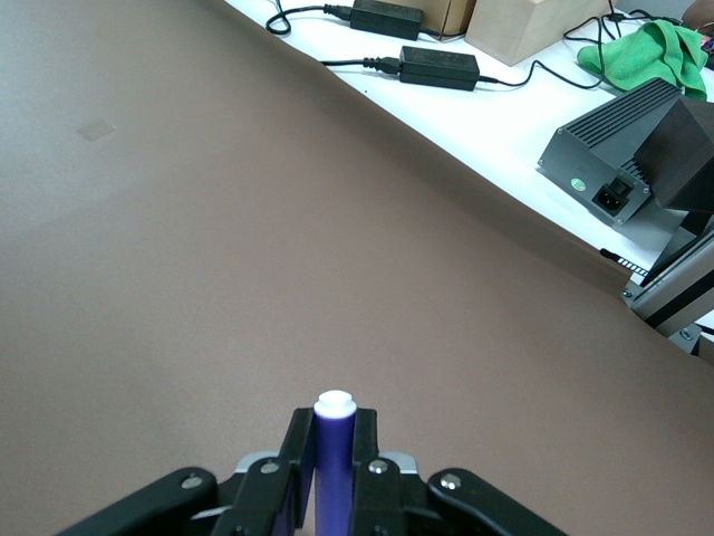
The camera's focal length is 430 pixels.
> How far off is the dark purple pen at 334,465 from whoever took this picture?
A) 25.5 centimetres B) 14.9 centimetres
B) 14.9 centimetres
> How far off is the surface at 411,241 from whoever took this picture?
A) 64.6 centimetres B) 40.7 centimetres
B) 40.7 centimetres
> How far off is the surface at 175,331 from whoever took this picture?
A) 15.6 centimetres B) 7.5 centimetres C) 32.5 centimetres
C) 32.5 centimetres
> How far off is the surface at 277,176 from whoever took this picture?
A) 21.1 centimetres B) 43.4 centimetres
B) 43.4 centimetres
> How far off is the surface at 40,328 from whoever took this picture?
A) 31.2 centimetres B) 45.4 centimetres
A) 31.2 centimetres
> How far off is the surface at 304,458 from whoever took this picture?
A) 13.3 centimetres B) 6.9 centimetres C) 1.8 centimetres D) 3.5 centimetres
A) 13.3 centimetres
